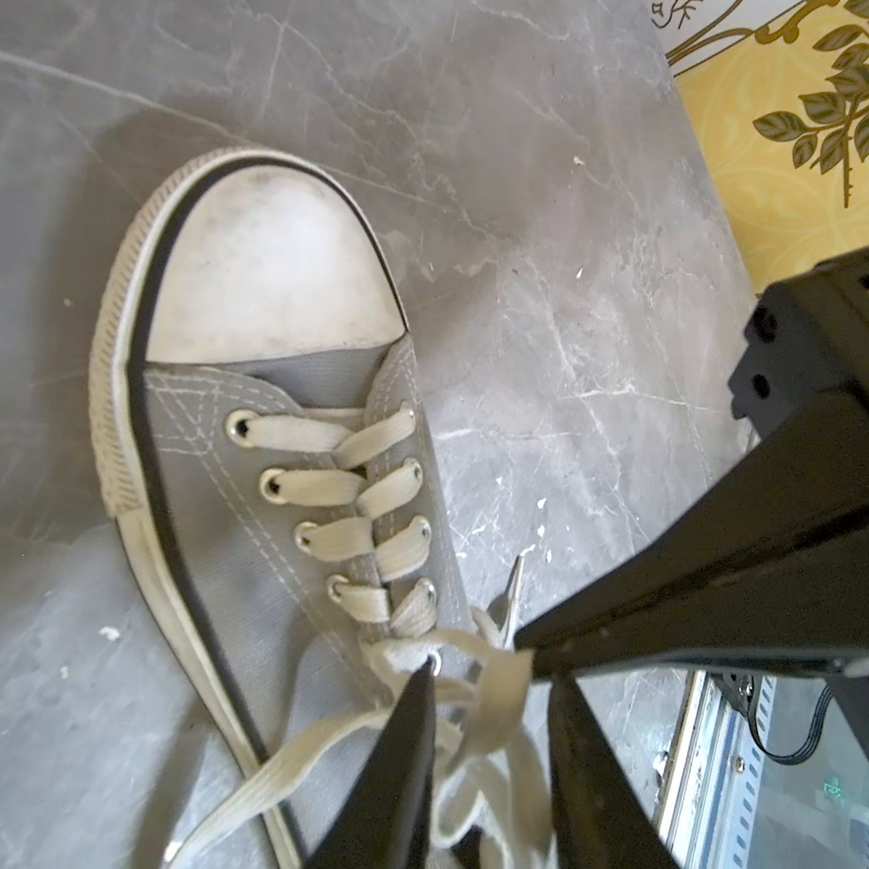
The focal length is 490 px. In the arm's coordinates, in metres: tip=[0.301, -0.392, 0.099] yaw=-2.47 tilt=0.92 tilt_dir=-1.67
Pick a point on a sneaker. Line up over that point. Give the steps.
Sneaker: at (266, 466)
Spot straight below the gripper: (486, 695)
Gap right in the picture ≈ -0.026 m
Gap up in the picture ≈ 0.044 m
Picture right, in the arm's axes = (cos(yaw), sin(yaw)) = (cos(-2.47), sin(-2.47)) = (-0.783, -0.622)
Picture up, in the arm's axes = (-sin(yaw), cos(yaw)) = (0.622, -0.783)
Move = gap right · picture right + gap up · picture up = -0.026 · (-0.783, -0.622) + 0.044 · (0.622, -0.783) = (0.048, -0.018) m
New position = tip + move = (0.301, -0.392) + (0.048, -0.018) = (0.349, -0.410) m
Distance to move = √(0.048² + (-0.018)²) = 0.051 m
Already lined up (within 0.02 m)? 0.051 ≥ 0.02, so no
